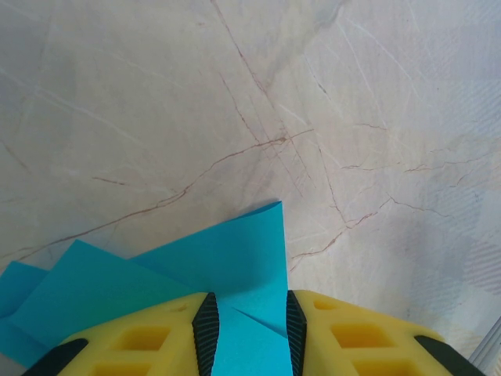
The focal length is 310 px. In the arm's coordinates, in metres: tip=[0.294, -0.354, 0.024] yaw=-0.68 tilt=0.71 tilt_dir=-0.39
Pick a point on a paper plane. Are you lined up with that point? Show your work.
Paper plane: pixel (235, 270)
Going straight down, the gripper lands at: (235, 295)
Gap right in the picture ~ 0.000 m
Gap up in the picture ~ 0.008 m
Picture right, in the arm's axes = (cos(yaw), sin(yaw)) = (cos(-0.68), sin(-0.68)) = (0.778, -0.629)
Picture up, in the arm's axes = (-sin(yaw), cos(yaw)) = (0.629, 0.778)
Move = gap right * picture right + gap up * picture up = 0.000 * (0.778, -0.629) + 0.008 * (0.629, 0.778) = (0.005, 0.006) m
Goal = tip + move = (0.294, -0.354) + (0.005, 0.006) = (0.299, -0.348) m
Length of the move = sqrt(0.005**2 + 0.006**2) = 0.008 m
Lined up (within 0.02 m)? 0.008 < 0.02, so yes
